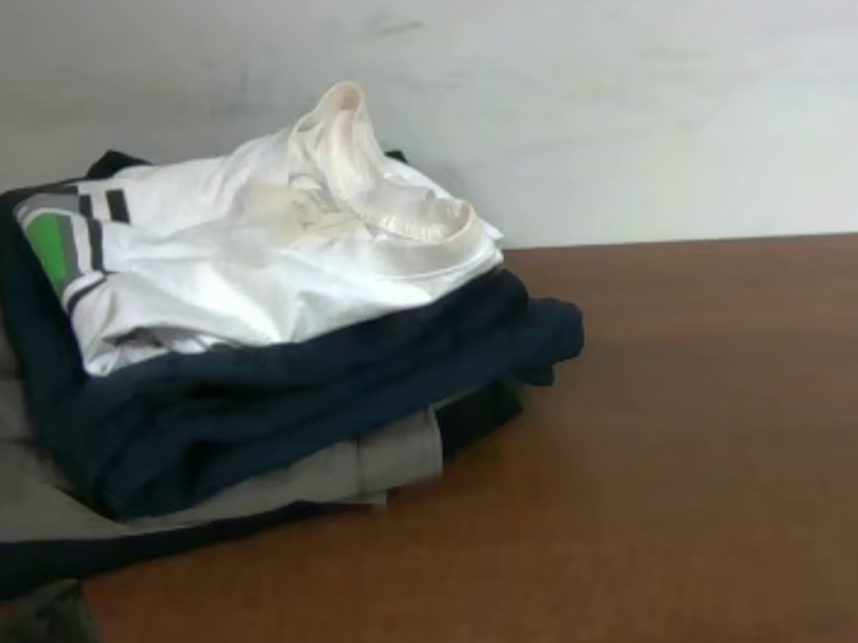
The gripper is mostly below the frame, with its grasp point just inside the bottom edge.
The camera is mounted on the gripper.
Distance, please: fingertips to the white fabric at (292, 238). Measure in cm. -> 34.8 cm.
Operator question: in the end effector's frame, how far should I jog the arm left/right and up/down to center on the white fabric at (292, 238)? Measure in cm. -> 10.3 cm to the left / 6.4 cm down.
